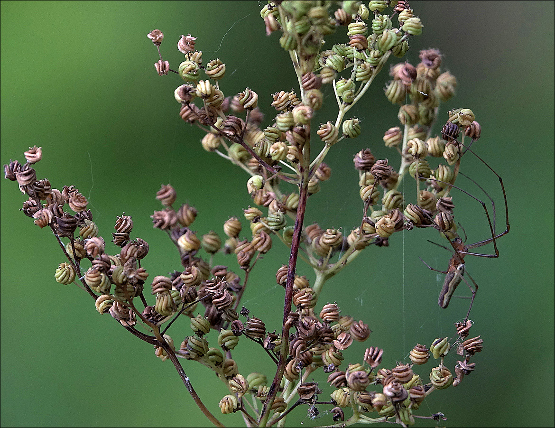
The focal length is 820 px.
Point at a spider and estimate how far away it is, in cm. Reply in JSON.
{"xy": [467, 248], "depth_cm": 13.7}
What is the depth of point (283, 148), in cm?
10.9
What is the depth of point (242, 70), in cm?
18.6
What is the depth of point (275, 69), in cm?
18.9
